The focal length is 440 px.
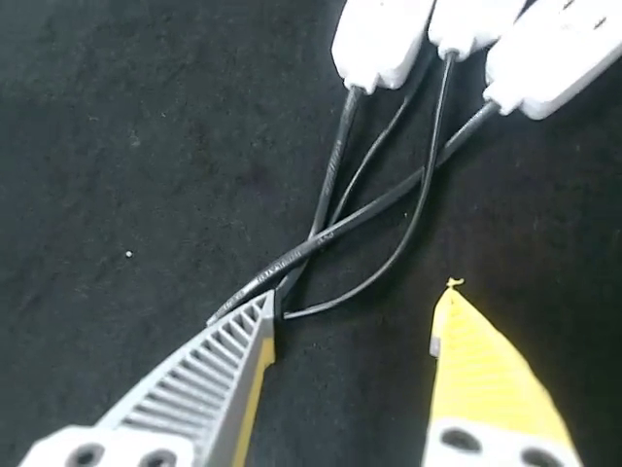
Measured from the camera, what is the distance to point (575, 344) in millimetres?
139

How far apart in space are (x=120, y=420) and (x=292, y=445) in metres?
0.089

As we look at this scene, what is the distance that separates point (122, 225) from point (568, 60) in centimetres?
17.8

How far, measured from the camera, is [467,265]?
15.3 centimetres

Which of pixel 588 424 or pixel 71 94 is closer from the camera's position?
pixel 588 424

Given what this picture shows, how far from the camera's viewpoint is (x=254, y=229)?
0.176 metres

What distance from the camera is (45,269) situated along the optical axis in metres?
0.197

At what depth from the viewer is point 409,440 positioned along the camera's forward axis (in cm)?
14.5

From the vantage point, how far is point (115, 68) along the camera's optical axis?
0.212 metres

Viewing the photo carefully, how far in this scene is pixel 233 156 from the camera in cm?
18.6

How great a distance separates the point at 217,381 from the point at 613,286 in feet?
0.415

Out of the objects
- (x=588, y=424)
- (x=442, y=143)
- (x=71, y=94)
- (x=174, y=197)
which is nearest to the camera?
(x=588, y=424)

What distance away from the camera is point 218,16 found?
0.204 m

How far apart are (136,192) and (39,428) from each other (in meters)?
0.105

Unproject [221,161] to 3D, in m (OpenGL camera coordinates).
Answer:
(-0.034, 0.028, -0.187)

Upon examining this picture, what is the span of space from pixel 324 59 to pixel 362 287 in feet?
0.316

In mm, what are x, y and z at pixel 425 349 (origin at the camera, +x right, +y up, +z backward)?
(42, -41, -150)

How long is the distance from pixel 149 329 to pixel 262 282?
0.052 metres

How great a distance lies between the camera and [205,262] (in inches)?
7.01

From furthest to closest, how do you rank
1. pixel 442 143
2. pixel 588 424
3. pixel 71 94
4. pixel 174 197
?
pixel 71 94 > pixel 174 197 > pixel 442 143 > pixel 588 424

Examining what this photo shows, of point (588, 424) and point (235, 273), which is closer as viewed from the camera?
point (588, 424)

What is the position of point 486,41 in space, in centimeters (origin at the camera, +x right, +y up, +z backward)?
(6.5, 6.5, -15.5)

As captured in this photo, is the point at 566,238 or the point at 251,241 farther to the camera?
the point at 251,241
